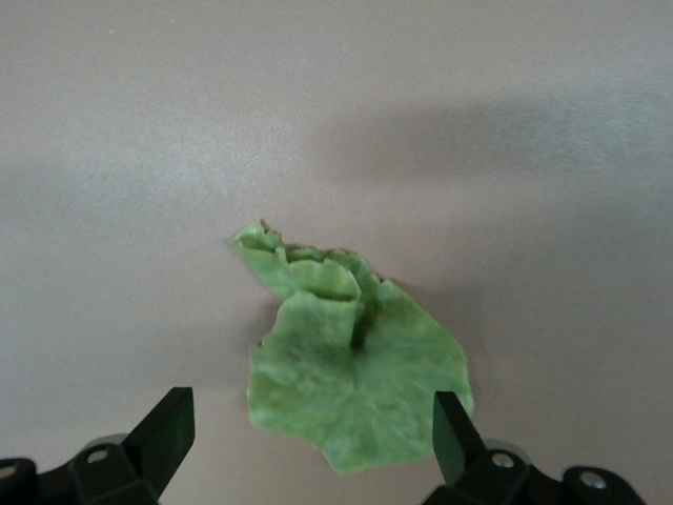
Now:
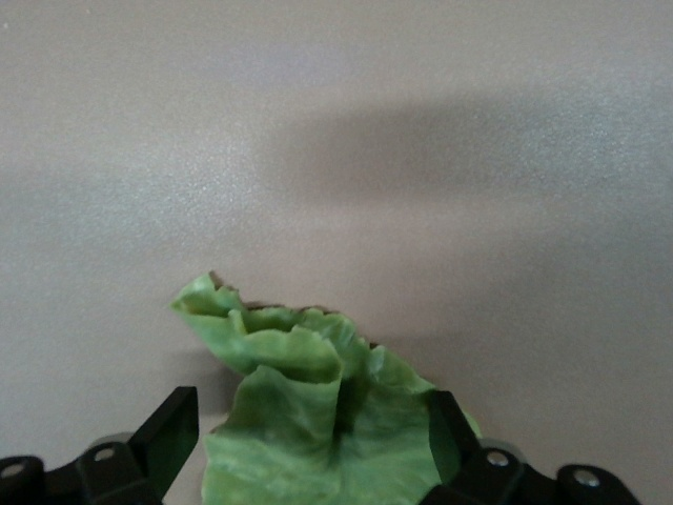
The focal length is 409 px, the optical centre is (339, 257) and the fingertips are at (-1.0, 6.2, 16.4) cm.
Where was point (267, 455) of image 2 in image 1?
[300, 360]
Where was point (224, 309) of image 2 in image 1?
[271, 247]
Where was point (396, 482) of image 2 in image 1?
[396, 386]
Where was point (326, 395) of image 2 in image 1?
[346, 313]
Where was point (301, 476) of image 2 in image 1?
[324, 377]
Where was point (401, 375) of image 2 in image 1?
[403, 303]
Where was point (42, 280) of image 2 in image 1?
[128, 225]
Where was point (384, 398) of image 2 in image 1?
[390, 319]
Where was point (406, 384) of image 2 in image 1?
[406, 310]
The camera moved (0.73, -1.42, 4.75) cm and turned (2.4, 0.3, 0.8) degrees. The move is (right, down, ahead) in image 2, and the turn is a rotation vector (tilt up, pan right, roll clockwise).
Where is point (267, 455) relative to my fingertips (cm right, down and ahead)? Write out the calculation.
Match in image 1: (300, 360)
Lens distortion: small
With the camera's turn undone = (300, 360) rotated by (-2.4, -0.3, -0.8) degrees = (299, 379)
Shift in y = 379 - 455 = -76 px
Pixels from centre = 379 - 257 = 122 px
Depth = (focal length * move down - pixels from centre * move ahead) / shift = (409 * (-1.42) - 122 * 4.75) / (-76) = (-580.78 - 579.5) / (-76) = -1160.28 / (-76) = 15.3 cm
Right of the camera = (x - centre x) * depth / focal length = (267 - 339) * 15.3 / 409 = -2.7 cm
Down from the camera = (y - centre y) * depth / focal length = (455 - 257) * 15.3 / 409 = 7.4 cm
Offset = (right, down, depth) - fingertips = (-2.7, 7.4, 15.3) - (-1.0, 6.2, 16.4) = (-1.7, 1.2, -1.1) cm
Between the fingers? maybe
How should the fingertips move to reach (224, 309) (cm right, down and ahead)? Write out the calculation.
Match in image 1: (271, 247)
Lens distortion: small
With the camera's turn undone = (271, 247) rotated by (-2.4, -0.3, -0.8) degrees = (269, 265)
Shift in x = 269 - 224 = 45 px
Pixels from centre = 269 - 339 = -70 px
Depth = (focal length * move right - pixels from centre * move ahead) / shift = (409 * 0.73 - (-70) * 4.75) / 45 = (298.57 - (-332.5)) / 45 = 631.07 / 45 = 14.0 cm
Right of the camera = (x - centre x) * depth / focal length = (224 - 339) * 14.0 / 409 = -3.9 cm
Down from the camera = (y - centre y) * depth / focal length = (309 - 257) * 14.0 / 409 = 1.8 cm
Offset = (right, down, depth) - fingertips = (-3.9, 1.8, 14.0) - (-1.0, 6.2, 16.4) = (-2.9, -4.4, -2.4) cm
Between the fingers? no
